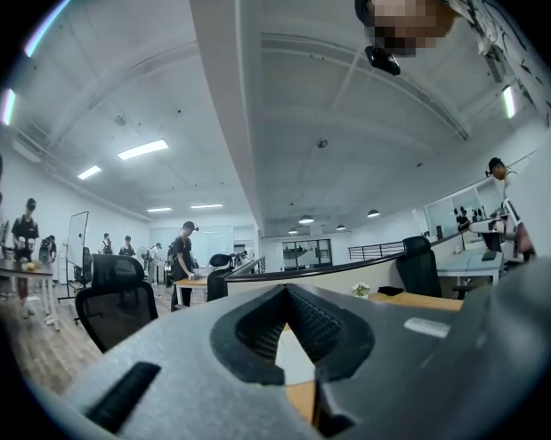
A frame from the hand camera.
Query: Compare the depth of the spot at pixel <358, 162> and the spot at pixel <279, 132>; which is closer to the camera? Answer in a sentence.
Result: In the comparison between the spot at pixel <358, 162> and the spot at pixel <279, 132>, the closer to the camera is the spot at pixel <279, 132>.
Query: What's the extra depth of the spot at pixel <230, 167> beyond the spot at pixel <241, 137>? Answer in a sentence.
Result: The additional distance from the camera to the spot at pixel <230, 167>, beyond the spot at pixel <241, 137>, is 2.76 m.
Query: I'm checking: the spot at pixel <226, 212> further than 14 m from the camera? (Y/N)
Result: N
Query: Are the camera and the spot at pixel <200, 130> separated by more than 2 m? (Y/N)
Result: Y
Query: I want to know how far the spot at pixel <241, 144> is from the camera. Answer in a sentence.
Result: The spot at pixel <241, 144> appears at a camera distance of 1.16 m.
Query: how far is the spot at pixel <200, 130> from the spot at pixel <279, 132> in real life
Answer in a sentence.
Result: The segment joining the spot at pixel <279, 132> and the spot at pixel <200, 130> has a length of 1.73 m.
